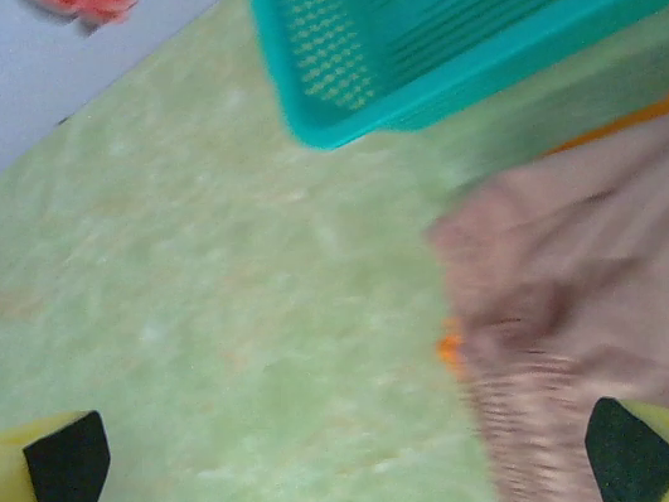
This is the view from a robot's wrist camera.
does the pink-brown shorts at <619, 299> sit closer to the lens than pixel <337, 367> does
Yes
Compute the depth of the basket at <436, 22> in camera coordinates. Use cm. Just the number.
35.1
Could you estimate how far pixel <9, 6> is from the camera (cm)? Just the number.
45.3
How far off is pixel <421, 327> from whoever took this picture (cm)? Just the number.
34.3
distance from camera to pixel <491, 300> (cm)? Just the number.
24.5
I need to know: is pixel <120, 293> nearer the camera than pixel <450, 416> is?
No
